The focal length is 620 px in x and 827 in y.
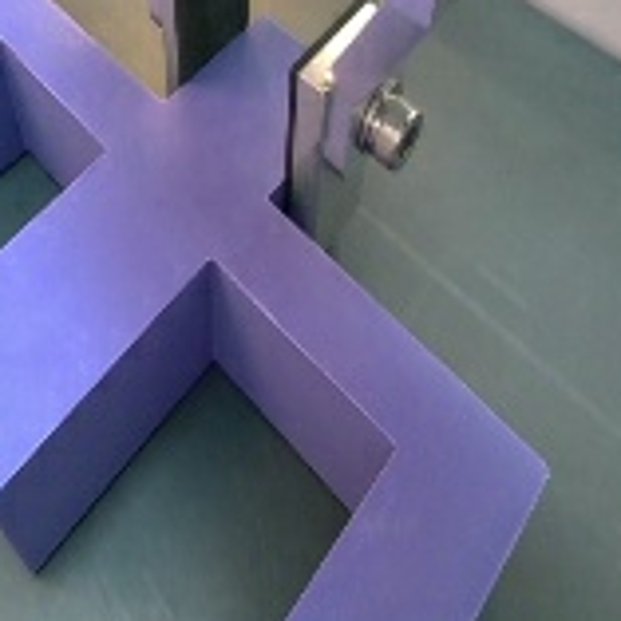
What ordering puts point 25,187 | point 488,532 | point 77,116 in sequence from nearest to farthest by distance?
1. point 488,532
2. point 77,116
3. point 25,187

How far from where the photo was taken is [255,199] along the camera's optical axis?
13.2 cm

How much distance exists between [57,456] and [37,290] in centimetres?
2.5

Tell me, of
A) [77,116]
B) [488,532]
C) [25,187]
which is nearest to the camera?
[488,532]

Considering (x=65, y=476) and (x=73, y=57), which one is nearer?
(x=65, y=476)

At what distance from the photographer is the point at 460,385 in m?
0.118

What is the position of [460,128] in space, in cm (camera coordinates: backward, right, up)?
(-18.2, 4.2, 3.9)

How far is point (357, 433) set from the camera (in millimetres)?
118

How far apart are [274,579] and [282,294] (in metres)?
0.043

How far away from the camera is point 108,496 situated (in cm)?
12.6

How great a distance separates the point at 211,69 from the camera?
149mm

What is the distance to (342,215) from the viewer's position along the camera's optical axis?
0.499ft

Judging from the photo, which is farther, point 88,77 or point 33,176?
point 33,176

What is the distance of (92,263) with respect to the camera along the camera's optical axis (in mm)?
120

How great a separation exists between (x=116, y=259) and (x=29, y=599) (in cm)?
5.3

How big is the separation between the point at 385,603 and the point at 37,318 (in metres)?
0.073

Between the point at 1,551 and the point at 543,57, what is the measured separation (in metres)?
0.183

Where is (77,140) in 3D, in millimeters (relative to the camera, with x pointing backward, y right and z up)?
(-143, -57, 31)

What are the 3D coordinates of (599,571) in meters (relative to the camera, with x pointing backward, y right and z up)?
(-0.133, 0.057, -0.039)

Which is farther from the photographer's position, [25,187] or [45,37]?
[25,187]

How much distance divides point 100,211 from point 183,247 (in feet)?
0.063

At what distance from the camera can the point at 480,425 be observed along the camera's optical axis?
4.53 inches

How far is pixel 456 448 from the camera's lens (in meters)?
0.112
